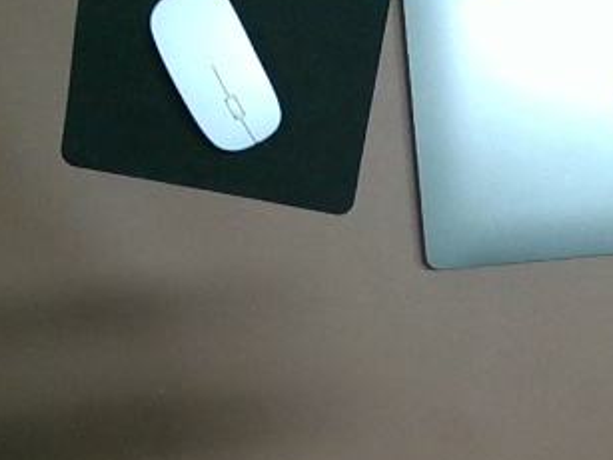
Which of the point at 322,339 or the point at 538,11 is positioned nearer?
the point at 538,11

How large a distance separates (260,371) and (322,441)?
0.230 feet

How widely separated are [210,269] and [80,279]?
0.310 feet

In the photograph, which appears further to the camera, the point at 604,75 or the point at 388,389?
the point at 388,389

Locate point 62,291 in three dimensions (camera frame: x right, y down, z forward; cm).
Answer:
(-17.5, 4.5, 57.5)

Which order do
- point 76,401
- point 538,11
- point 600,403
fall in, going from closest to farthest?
point 538,11, point 600,403, point 76,401

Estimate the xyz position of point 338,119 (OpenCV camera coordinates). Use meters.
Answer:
(0.023, -0.076, 0.538)

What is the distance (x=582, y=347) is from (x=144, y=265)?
321 mm

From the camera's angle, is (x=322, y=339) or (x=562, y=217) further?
(x=322, y=339)

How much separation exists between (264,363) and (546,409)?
21.0cm

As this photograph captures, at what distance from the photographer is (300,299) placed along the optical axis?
1.831ft

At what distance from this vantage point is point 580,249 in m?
0.53

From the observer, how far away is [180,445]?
582mm

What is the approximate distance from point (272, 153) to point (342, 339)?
141 millimetres

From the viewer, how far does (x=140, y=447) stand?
0.59 meters

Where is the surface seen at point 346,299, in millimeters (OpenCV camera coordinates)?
(29, 50, 555)

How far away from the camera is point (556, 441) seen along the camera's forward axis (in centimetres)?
55.3

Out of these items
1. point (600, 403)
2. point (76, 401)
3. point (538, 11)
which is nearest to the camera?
point (538, 11)

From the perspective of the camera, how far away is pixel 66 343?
0.58 metres

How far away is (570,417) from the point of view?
21.65 inches

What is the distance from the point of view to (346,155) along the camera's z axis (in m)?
0.54

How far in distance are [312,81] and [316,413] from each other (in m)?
0.24

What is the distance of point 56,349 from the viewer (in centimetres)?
58.1
